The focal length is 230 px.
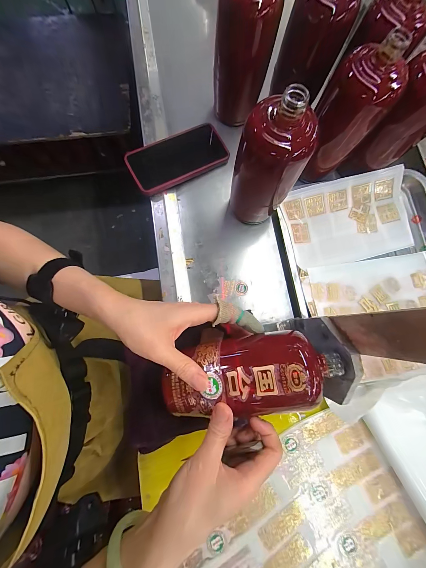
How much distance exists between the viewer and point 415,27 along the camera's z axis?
0.953 feet

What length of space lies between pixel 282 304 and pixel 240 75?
374mm

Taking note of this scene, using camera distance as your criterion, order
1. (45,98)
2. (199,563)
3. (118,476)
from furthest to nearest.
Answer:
(45,98) → (118,476) → (199,563)

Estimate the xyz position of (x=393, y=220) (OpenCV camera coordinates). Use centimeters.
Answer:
(31.0, -10.9, 39.0)

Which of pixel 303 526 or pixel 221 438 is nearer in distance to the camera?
pixel 221 438

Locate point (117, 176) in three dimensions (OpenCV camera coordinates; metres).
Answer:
(-0.451, -0.508, 1.078)

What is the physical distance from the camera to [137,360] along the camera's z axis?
0.307 m

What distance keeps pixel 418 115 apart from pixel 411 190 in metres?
0.129

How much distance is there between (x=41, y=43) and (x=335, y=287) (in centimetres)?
145.3

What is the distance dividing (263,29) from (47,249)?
0.408 m

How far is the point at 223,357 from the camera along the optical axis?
0.256 metres

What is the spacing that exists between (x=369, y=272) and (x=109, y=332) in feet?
1.445

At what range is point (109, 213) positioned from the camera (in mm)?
1131

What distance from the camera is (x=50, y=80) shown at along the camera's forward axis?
2.958 ft

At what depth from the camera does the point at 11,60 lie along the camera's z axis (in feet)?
2.917

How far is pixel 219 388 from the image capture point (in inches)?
8.98

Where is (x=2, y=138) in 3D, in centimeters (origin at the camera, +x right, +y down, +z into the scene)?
(-76.9, -53.1, 83.4)

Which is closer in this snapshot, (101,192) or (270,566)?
(270,566)

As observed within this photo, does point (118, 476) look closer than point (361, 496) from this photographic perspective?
No

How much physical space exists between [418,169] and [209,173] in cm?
35.8

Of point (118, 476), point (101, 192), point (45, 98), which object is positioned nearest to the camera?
point (118, 476)

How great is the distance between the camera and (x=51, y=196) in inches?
44.04

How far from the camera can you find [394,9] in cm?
28.5
